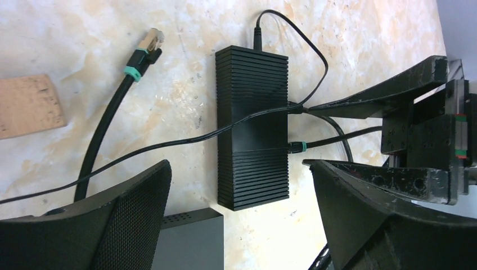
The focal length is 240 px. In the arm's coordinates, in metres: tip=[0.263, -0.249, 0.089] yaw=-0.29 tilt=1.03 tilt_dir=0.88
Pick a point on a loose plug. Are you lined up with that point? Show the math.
Loose plug: pixel (151, 41)
Spot straight below the gripper: (194, 159)
Error right in the image ~ -0.042 m
Error up in the image ~ 0.090 m
Image right, in the arm's axes = (cos(yaw), sin(yaw)) = (cos(-0.29), sin(-0.29)) = (0.958, -0.286)
Image up, in the arm's axes = (-sin(yaw), cos(yaw)) = (0.286, 0.958)
Move = error right * image right + error up * image up = -0.042 * (0.958, -0.286) + 0.090 * (0.286, 0.958) = (-0.014, 0.098) m
New position = tip + move = (0.263, -0.249) + (-0.014, 0.098) = (0.249, -0.151) m
Distance to move = sqrt((-0.014)**2 + 0.098**2) = 0.099 m
Lined up (within 0.02 m)? 0.099 >= 0.02, so no
